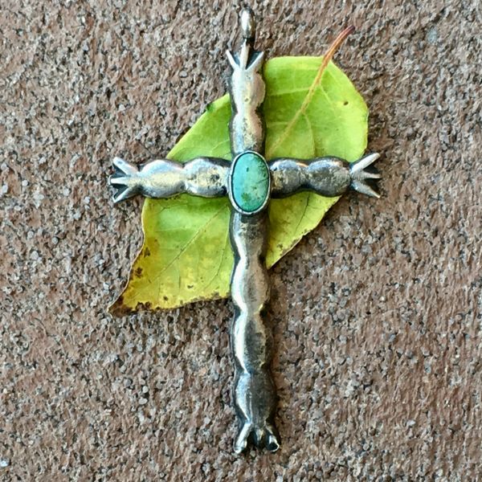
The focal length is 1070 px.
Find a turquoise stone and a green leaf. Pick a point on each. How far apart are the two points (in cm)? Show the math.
Turquoise stone: at (250, 181), depth ≈ 15.8 cm
Green leaf: at (205, 223), depth ≈ 16.2 cm
Gap across the image ≈ 0.9 cm
Depth gap = 16.2 - 15.8 = 0.4 cm
Distance = √(gap across the image² + depth gap²) = √(0.9² + 0.4²) = 1.0 cm
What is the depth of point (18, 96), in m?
0.16
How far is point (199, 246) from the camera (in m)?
0.16
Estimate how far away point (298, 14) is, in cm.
16.6
